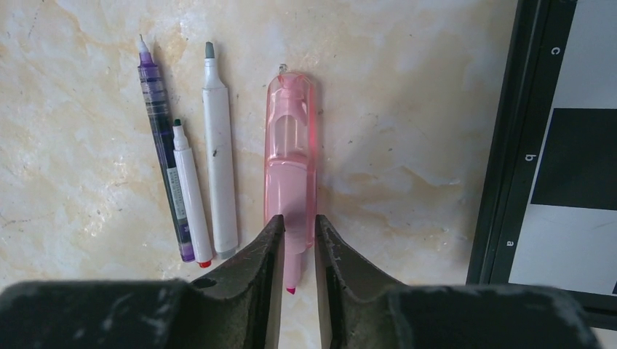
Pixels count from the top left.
### Horizontally speaking, is the chessboard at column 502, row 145 right of the tool tip?
yes

### Check whether the highlighter sits less than 1 centimeter away from the jaw tips.
no

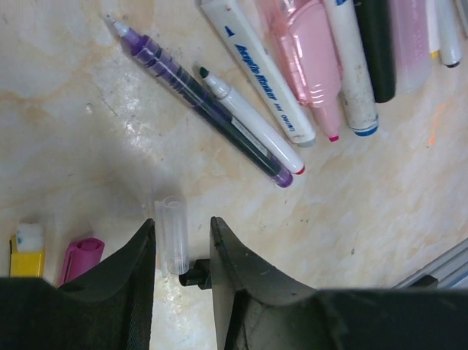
### Horizontally speaking, is the yellow cap at column 27, row 256 right of the tool tip?
no

### Check whether the small black cap at column 194, row 275 sits less than 9 centimeters away from the jaw tips.
yes

